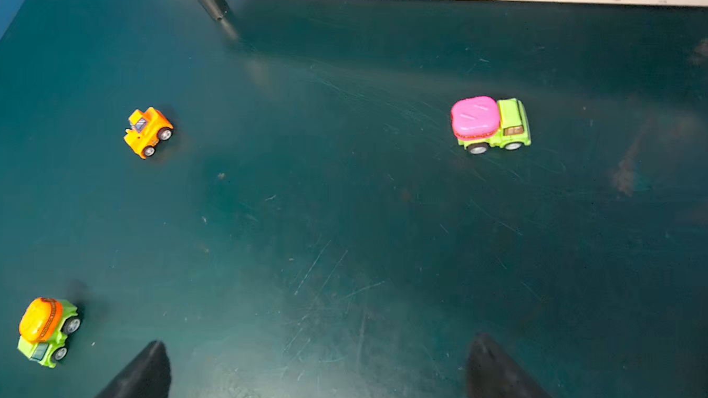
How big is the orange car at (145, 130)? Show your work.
Real size ≈ 4.3 cm
Endpoints: (129, 146), (162, 115)
Apparent size = √((162 - 129)² + (146 - 115)²) = 45 px
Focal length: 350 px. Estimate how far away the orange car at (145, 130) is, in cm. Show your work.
Distance = focal length · real size / apparent size = 350 · 4.3 / 45 = 33.4 cm
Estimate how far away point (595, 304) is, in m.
0.209
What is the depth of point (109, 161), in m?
0.386
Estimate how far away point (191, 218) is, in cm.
32.3
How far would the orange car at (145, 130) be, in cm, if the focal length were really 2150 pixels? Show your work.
Distance = focal length · real size / apparent size = 2150 · 4.3 / 45 = 205.4 cm
